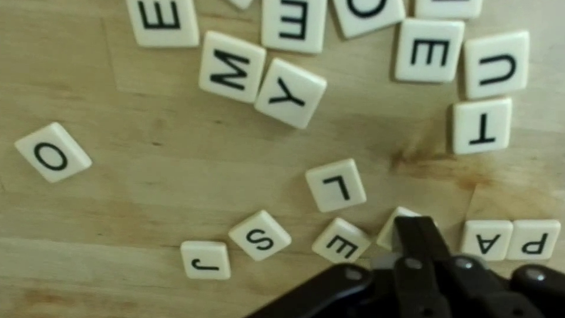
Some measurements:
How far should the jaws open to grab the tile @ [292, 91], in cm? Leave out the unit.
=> 1.9
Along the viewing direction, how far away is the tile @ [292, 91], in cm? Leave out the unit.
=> 14.0
